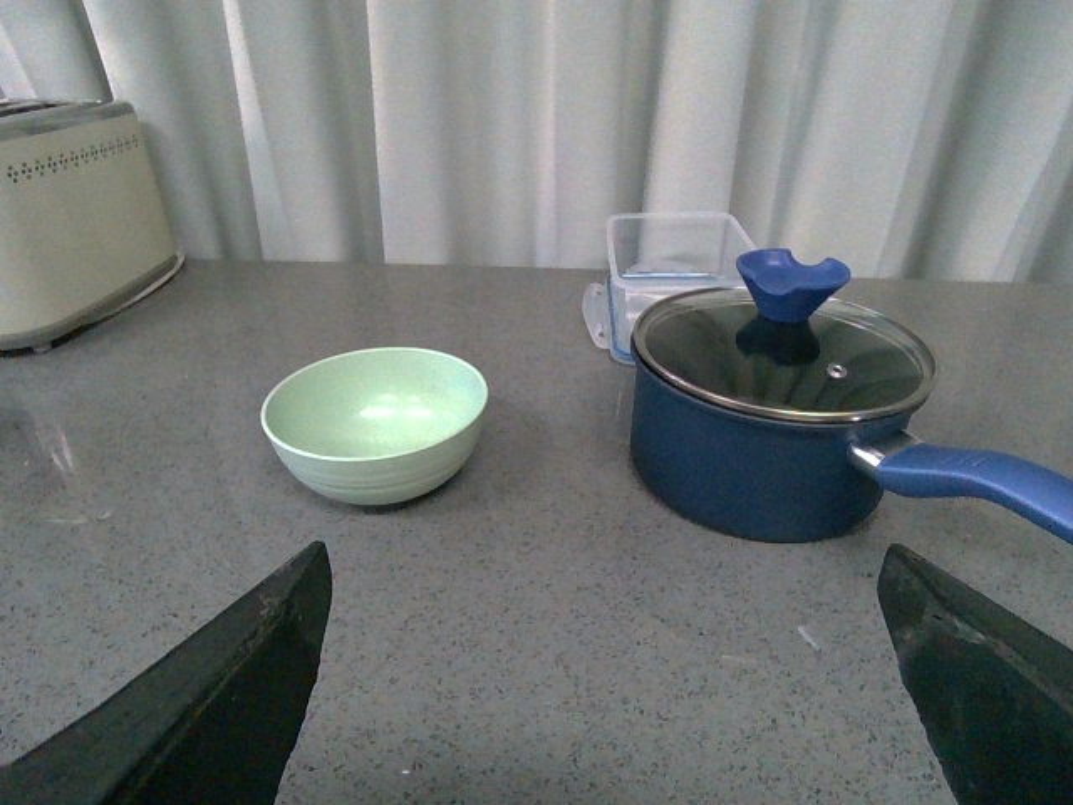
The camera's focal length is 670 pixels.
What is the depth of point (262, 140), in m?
0.72
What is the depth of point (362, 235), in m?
0.81
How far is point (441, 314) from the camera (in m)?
0.66
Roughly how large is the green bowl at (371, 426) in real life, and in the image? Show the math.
Real size ~ 12.3 cm
Edges: (262, 425), (480, 425)
Apparent size = 480 - 262 = 218 px
